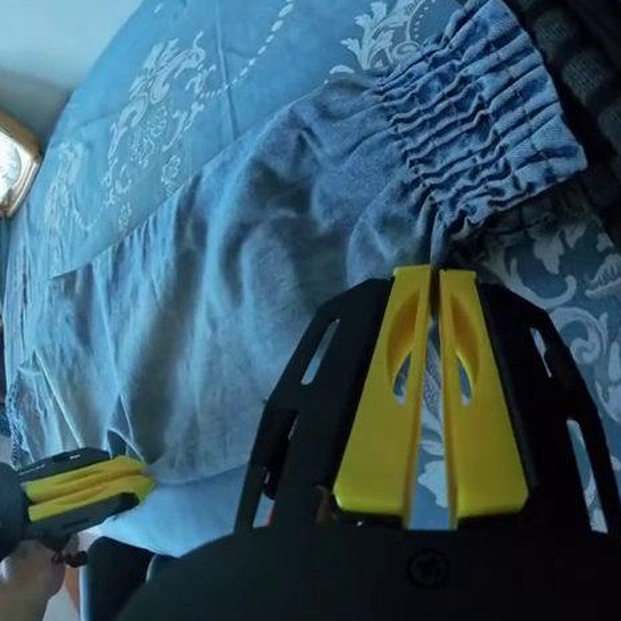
A string stretched from the point at [513, 61] to the point at [313, 51] would measure 22.8 centimetres.
Along the camera's viewing axis, the point at [561, 551] is 4.0 centimetres out.
Relative to the point at [513, 61], the point at [186, 229] is further back by 19.3 centimetres.
Looking through the camera, the point at [313, 51] is about 29.6 centimetres away.
Of the point at [273, 173] and the point at [248, 121], the one farther from the camera is the point at [248, 121].
Measured from the camera, the point at [600, 398] is 14.6 centimetres away.
